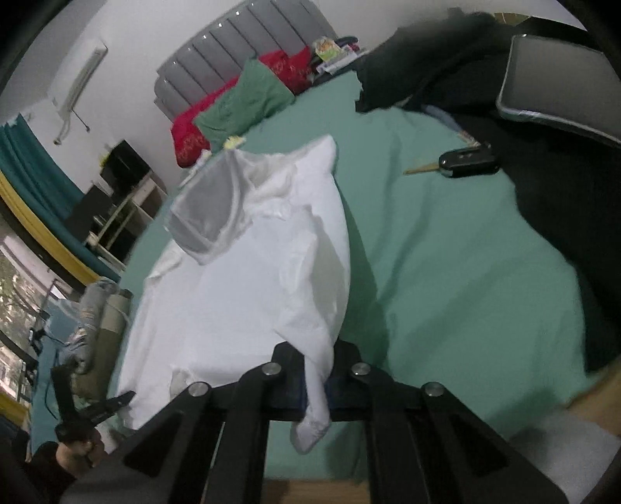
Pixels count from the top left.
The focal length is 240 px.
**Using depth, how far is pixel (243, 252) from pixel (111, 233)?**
76.8 inches.

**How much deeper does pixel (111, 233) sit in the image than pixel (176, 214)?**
44.9 inches.

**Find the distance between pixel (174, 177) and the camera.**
79.0 inches.

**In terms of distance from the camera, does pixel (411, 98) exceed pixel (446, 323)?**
Yes.

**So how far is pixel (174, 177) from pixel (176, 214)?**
85.5 inches.

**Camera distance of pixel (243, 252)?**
13.1 inches.

